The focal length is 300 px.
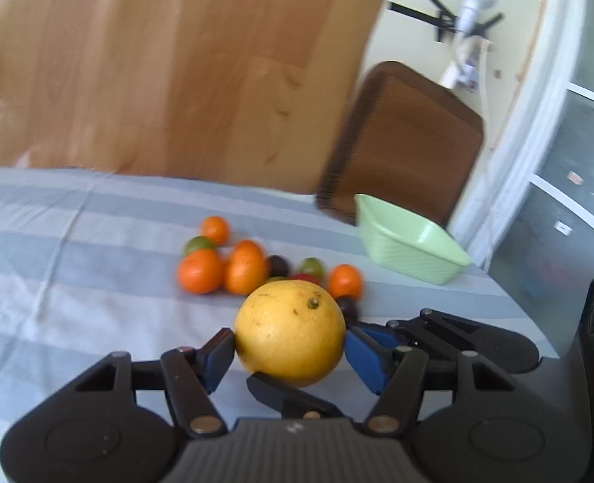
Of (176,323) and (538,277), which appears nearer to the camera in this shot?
(176,323)

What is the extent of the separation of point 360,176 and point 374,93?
0.536 feet

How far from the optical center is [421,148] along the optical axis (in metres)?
0.560

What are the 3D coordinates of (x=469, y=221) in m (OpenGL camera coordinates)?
(0.458, 0.059, -0.709)

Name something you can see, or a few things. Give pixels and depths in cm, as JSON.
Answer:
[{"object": "striped cloth", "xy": [65, 269], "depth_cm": 19.6}]

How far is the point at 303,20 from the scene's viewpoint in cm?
38.4

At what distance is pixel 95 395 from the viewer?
0.057 m

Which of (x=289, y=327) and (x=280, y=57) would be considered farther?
(x=280, y=57)

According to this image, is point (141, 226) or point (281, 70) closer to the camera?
point (141, 226)

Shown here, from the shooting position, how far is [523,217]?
576 mm

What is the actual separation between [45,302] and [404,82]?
1.900ft

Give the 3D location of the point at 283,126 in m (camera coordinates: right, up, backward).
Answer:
(-0.022, 0.194, -0.480)

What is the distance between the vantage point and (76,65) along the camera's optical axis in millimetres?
308

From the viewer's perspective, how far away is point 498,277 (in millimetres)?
635

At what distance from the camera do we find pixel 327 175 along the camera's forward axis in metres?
0.545

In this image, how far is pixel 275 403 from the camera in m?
0.126

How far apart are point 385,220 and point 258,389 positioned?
0.448m
